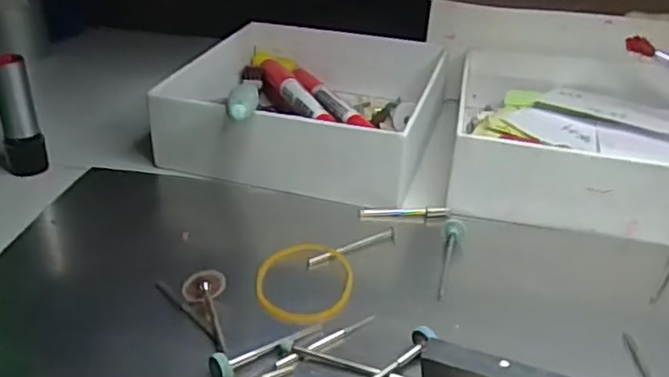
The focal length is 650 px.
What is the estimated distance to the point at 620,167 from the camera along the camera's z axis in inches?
11.24

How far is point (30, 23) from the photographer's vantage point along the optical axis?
0.46m

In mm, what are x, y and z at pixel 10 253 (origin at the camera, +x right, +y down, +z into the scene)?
(-138, 28, 278)

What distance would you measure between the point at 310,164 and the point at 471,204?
7.9 centimetres

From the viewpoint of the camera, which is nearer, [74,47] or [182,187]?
[182,187]

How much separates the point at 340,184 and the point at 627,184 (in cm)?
12.8

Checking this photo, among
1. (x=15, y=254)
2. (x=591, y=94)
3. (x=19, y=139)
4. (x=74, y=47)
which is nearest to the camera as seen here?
(x=15, y=254)

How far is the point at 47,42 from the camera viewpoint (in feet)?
1.56

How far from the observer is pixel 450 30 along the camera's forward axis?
40.9 cm

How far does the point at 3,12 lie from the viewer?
44.2cm

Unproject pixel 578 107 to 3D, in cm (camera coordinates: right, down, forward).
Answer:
(13.6, -4.5, 36.5)

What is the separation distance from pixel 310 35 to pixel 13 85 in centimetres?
18.3

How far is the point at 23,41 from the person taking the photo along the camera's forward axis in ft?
1.50

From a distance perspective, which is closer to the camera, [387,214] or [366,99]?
[387,214]

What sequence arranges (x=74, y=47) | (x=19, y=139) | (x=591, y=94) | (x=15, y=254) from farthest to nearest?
(x=74, y=47)
(x=591, y=94)
(x=19, y=139)
(x=15, y=254)

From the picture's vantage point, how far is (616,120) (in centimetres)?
35.1

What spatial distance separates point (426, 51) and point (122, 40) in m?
0.25

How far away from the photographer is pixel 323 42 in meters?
0.42

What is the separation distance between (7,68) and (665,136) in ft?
1.08

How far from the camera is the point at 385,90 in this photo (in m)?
0.41

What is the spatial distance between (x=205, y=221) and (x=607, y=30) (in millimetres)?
262

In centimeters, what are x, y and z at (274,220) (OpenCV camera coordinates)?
(-3.0, 1.6, 32.6)
